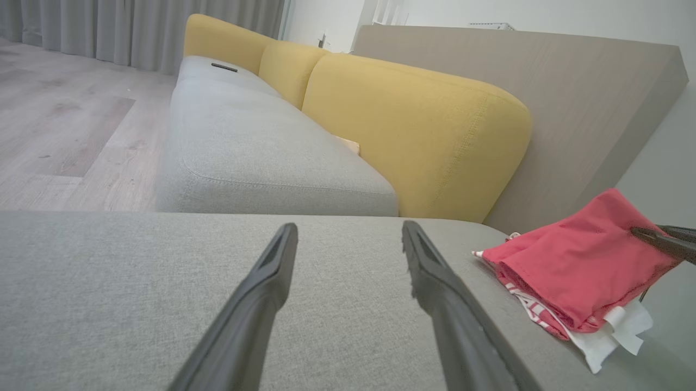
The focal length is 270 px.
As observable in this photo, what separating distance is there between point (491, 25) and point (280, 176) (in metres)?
0.998

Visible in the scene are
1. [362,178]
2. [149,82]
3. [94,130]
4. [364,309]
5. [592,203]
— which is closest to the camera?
[364,309]

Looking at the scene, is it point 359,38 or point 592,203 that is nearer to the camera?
point 592,203

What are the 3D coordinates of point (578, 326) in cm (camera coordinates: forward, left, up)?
(29.8, -27.0, -14.0)

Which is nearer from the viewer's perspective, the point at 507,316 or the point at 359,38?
the point at 507,316

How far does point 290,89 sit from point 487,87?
4.210 feet

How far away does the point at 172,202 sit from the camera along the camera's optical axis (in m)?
0.478

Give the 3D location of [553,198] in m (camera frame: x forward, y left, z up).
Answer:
(0.735, -0.581, 0.025)

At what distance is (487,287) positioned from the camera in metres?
0.347

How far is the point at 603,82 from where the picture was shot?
2.119 feet

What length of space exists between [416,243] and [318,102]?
1.382 meters

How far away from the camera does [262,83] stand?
168.8 cm

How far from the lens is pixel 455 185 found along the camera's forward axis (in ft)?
2.350

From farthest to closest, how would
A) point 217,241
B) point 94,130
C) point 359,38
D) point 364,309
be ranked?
point 359,38 > point 94,130 > point 217,241 > point 364,309

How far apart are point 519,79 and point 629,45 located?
271 millimetres

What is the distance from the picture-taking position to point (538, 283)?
0.330 m

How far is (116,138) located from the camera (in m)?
1.193

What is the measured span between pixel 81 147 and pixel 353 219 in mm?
1257

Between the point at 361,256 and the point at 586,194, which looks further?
the point at 586,194

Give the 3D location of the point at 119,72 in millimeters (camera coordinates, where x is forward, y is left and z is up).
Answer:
(2286, 2051, 1212)

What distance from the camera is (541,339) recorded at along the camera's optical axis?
0.946 ft

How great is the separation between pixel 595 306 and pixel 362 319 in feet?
0.944

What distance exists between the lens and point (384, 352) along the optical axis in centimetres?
20.9
